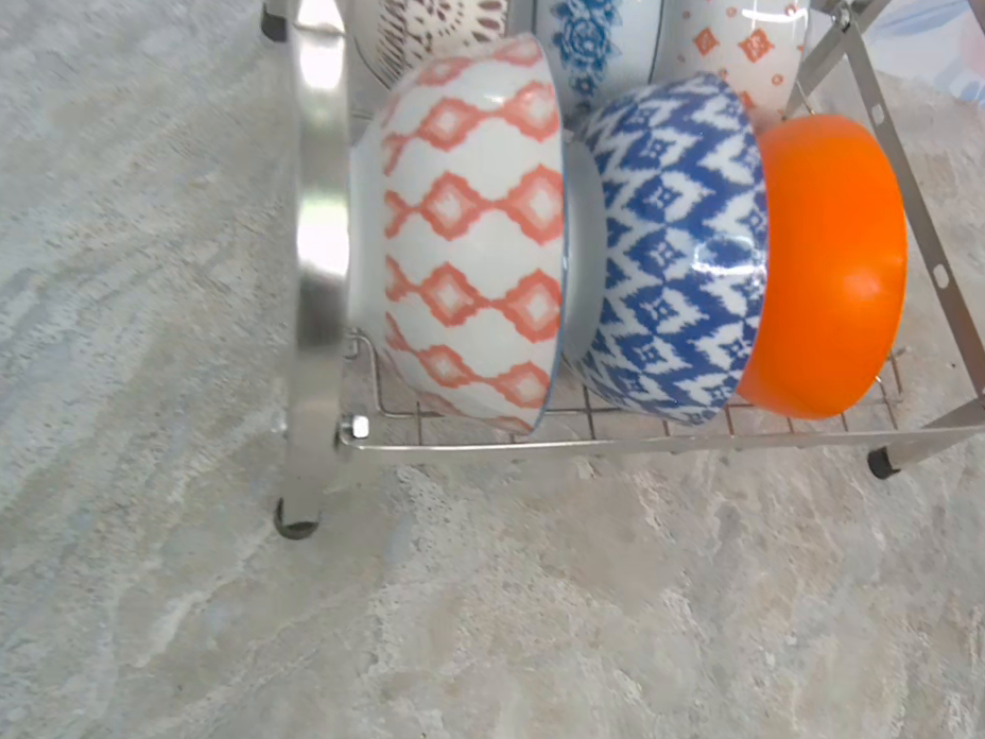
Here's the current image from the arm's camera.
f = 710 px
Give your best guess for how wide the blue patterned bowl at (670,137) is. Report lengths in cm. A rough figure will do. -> 5 cm
